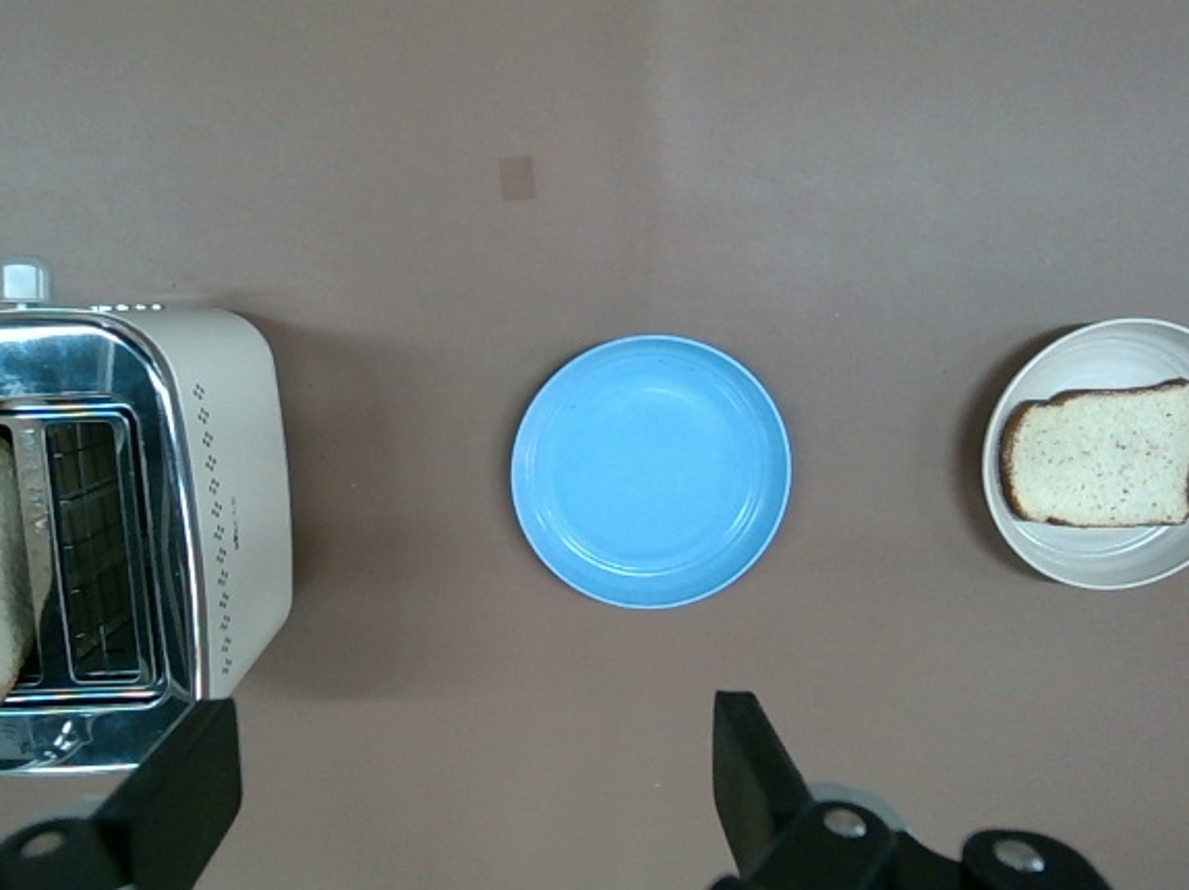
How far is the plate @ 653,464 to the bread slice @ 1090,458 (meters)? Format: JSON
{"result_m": 0.315}
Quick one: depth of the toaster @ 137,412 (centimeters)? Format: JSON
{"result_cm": 40.1}
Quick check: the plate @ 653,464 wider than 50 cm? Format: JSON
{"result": false}
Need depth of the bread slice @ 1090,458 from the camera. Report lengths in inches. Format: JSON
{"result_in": 22.6}
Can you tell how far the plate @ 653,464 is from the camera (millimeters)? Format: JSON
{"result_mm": 584}
